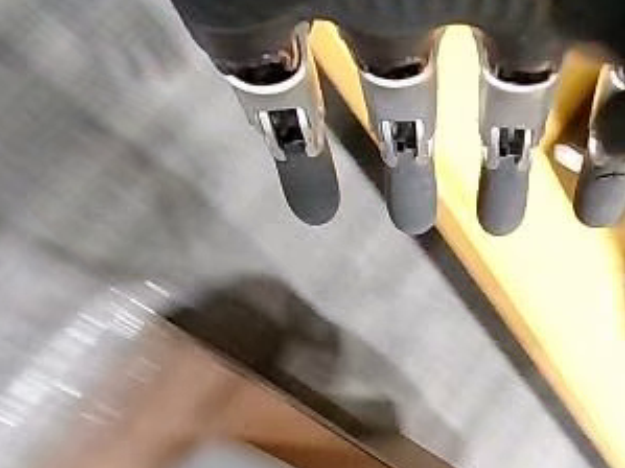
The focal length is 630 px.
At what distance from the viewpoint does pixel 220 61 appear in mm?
124

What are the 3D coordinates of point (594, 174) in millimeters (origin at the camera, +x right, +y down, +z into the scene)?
(63, -14, 134)

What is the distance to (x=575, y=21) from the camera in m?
0.060

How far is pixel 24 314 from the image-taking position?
0.565 meters

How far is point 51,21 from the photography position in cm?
55.1

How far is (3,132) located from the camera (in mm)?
544

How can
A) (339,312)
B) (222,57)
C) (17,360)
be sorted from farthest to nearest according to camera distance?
(339,312)
(17,360)
(222,57)

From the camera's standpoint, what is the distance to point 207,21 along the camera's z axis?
0.313ft

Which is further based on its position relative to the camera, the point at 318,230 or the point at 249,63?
the point at 318,230

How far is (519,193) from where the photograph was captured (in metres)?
0.159

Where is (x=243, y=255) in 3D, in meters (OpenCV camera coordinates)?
(-0.065, 0.024, 0.650)

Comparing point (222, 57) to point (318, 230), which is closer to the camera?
point (222, 57)

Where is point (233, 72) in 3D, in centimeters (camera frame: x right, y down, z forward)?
(-1.4, -2.9, 12.8)

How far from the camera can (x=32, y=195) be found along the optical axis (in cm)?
55.8

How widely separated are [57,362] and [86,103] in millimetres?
216

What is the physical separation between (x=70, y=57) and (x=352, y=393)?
43.9 centimetres

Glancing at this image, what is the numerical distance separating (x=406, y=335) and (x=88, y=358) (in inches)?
14.11

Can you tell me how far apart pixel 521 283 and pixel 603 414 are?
0.816 ft

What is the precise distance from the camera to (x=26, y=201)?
21.91 inches

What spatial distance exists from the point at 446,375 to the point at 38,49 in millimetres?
571

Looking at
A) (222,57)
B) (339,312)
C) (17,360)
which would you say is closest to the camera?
(222,57)

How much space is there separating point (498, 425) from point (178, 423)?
0.575 metres
